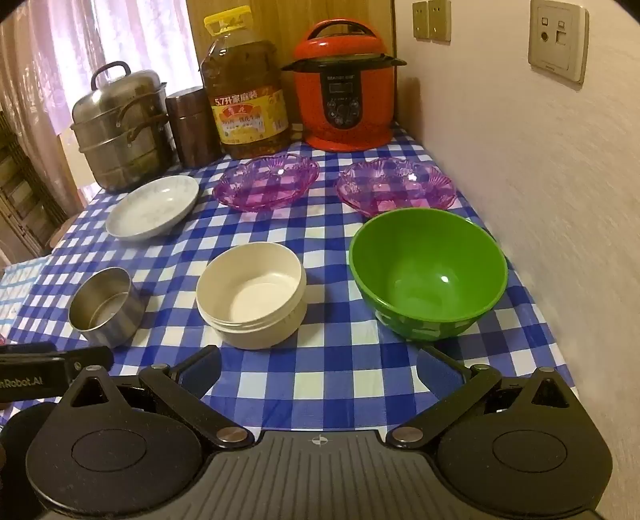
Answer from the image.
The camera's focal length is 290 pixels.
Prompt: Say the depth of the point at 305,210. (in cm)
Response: 46.1 centimeters

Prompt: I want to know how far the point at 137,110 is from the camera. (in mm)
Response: 510 millimeters

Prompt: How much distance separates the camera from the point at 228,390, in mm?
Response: 267 millimeters

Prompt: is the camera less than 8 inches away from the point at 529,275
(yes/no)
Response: no

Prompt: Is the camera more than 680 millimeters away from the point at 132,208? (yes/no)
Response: no

